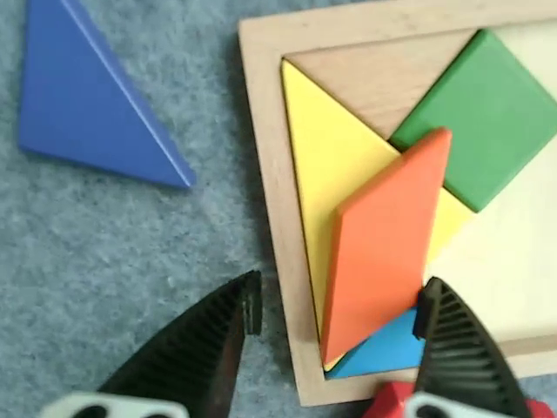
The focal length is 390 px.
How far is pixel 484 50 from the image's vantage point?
99 mm

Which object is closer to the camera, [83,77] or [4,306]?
[83,77]

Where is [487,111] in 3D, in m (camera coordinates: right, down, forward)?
(0.052, -0.026, 0.104)

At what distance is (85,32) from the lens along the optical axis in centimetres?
9.6

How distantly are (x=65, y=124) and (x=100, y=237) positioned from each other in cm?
3.6

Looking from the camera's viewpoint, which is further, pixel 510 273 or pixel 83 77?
pixel 510 273

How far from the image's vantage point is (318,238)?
0.11 metres

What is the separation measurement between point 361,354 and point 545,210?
7.2 centimetres

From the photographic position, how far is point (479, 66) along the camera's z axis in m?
0.10

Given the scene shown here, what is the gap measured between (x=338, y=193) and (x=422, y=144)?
2.5 cm

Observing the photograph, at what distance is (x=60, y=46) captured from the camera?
3.77 inches

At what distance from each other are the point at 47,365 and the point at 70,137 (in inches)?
3.22

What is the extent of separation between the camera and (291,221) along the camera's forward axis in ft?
0.36

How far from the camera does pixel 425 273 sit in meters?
0.13

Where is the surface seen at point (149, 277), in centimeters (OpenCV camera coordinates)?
(-4.4, 2.2, 12.5)

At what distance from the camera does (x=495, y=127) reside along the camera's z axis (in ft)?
0.34

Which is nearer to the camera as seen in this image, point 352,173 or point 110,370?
point 352,173

